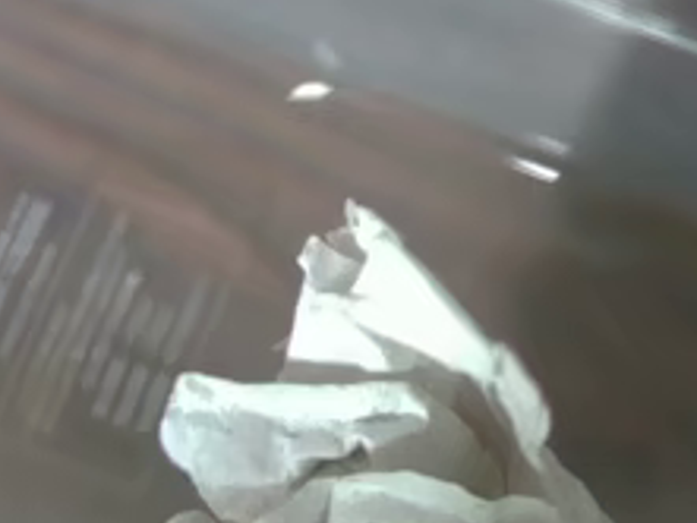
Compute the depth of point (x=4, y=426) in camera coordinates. About 0.196 meters.
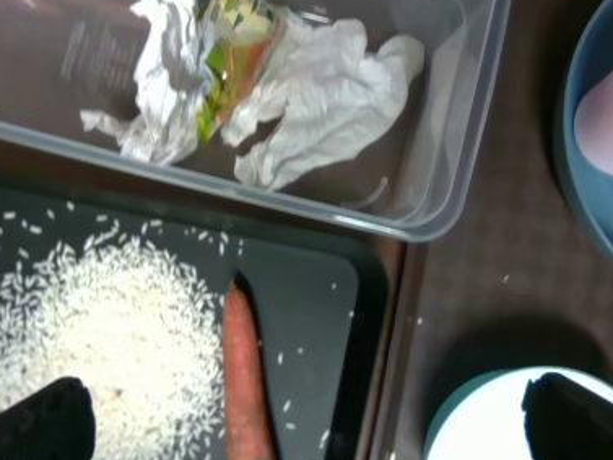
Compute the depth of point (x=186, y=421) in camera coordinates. About 0.297 meters.
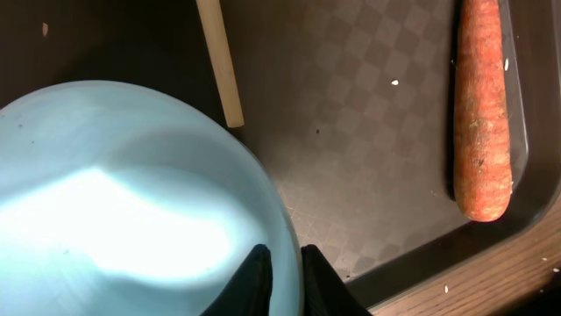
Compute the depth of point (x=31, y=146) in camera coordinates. About 0.104 meters.
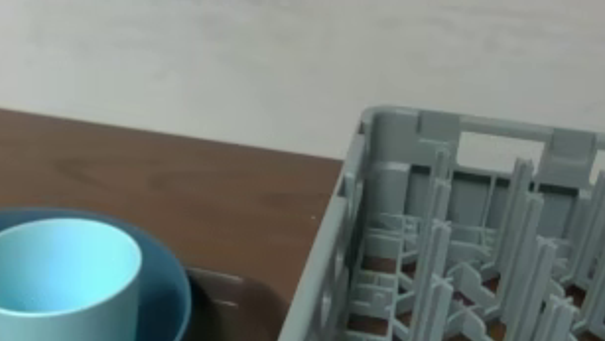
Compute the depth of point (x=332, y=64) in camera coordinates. About 0.586 meters.
